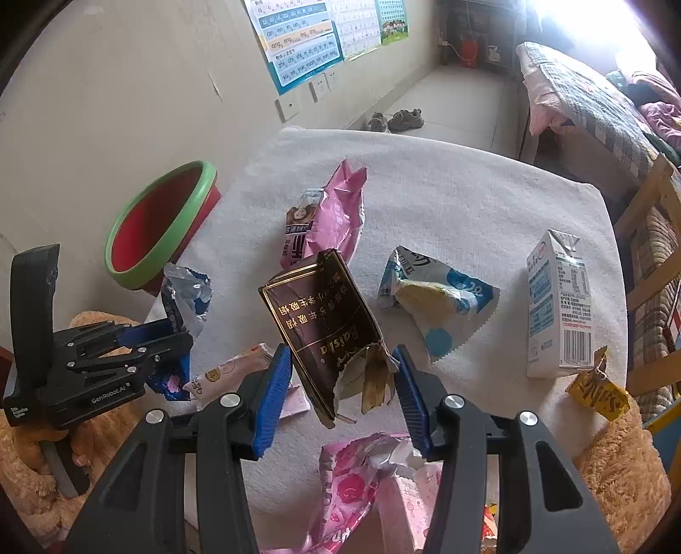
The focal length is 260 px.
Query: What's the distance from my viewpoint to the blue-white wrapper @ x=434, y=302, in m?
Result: approximately 0.180 m
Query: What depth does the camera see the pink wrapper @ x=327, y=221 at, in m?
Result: approximately 0.211 m
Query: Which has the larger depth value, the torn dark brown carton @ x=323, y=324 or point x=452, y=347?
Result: point x=452, y=347
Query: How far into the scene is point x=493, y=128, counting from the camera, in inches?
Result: approximately 38.5 in
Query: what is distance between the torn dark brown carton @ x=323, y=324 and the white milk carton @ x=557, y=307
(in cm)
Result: approximately 16.1 cm
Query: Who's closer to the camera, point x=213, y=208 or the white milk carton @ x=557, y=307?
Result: the white milk carton @ x=557, y=307
